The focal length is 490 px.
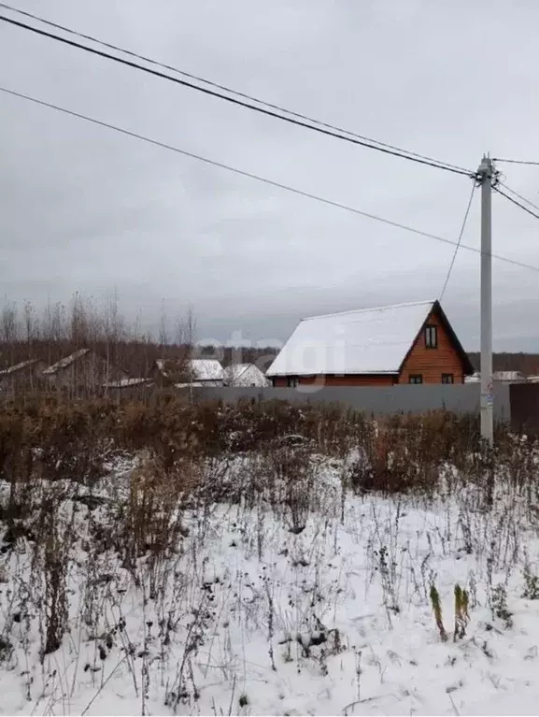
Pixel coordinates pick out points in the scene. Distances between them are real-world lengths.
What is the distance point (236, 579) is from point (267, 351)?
53869 mm

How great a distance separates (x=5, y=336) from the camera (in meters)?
24.0

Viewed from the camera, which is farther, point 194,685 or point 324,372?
point 324,372

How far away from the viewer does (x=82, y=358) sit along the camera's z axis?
882 inches

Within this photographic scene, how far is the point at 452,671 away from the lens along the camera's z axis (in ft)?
8.43

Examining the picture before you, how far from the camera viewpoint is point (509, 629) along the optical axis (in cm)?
296

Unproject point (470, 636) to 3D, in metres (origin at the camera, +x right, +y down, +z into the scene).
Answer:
(1.20, 1.65, 2.89)

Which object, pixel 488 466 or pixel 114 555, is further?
pixel 488 466

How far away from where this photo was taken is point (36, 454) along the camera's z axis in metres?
4.66

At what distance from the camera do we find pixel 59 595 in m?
2.91

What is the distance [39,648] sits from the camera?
2.71 meters

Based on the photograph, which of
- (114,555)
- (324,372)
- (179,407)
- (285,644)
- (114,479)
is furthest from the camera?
(324,372)

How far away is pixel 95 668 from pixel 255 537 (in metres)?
1.79

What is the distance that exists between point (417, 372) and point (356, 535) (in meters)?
18.1

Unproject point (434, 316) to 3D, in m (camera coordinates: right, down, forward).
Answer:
(7.76, -1.97, 22.77)

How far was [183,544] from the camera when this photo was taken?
392 cm

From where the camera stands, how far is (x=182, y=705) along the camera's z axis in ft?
7.76

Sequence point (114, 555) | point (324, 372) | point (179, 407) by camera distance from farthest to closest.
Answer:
point (324, 372) → point (179, 407) → point (114, 555)

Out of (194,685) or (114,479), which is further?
(114,479)

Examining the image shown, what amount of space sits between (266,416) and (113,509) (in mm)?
4683

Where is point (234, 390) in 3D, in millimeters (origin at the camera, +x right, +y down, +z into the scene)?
(-1493, 1372, 20969)

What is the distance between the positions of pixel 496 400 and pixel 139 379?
631 inches

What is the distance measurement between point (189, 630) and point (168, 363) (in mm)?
23444
